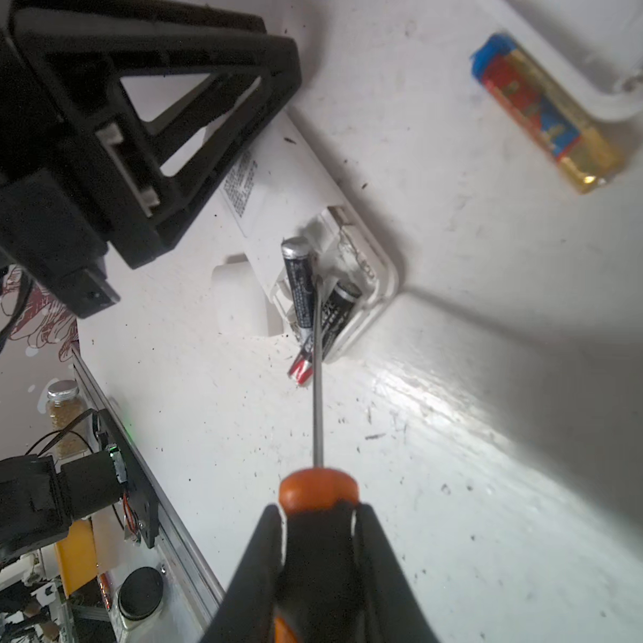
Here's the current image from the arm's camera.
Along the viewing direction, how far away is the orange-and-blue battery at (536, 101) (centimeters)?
8.1
